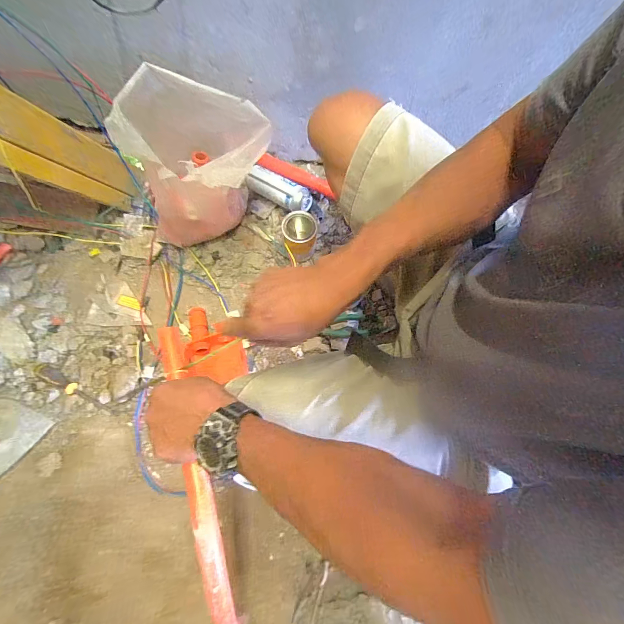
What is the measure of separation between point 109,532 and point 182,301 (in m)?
0.49

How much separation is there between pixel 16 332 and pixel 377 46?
1.02 metres

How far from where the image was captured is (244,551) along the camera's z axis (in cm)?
61.3

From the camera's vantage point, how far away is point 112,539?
24.08 inches

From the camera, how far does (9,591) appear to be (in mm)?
562

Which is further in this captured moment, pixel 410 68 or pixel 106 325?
pixel 106 325

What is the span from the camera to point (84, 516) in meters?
0.62

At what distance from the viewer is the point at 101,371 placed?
75.9 cm

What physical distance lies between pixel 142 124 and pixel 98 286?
0.40 m

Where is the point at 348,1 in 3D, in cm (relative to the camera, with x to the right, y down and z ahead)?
(6.0, -50.7, 53.5)

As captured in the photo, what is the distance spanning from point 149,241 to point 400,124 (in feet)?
2.22

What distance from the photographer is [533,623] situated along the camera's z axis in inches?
5.65

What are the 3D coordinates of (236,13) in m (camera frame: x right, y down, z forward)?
(-0.134, -0.528, 0.579)

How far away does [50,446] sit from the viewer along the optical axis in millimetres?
686

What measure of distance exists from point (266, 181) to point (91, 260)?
1.676 ft

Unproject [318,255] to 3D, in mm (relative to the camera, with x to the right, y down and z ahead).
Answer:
(16, -146, 851)

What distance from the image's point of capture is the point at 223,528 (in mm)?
626

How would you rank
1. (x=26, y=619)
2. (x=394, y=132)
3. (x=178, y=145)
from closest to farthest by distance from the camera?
(x=394, y=132)
(x=26, y=619)
(x=178, y=145)

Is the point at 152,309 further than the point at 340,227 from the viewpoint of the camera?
No

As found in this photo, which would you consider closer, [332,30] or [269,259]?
[332,30]

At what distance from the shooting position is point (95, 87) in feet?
2.36

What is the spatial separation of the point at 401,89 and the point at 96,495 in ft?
3.32

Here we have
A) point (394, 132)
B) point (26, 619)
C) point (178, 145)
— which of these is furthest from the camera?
point (178, 145)
